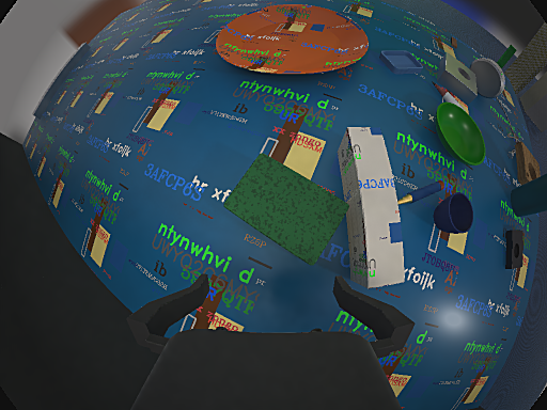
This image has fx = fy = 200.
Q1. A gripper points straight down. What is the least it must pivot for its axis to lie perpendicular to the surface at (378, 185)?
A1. 0°

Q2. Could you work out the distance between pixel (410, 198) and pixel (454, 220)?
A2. 7.7cm

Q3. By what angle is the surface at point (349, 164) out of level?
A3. 89°

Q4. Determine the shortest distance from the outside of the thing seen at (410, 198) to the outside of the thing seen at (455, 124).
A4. 4.1cm

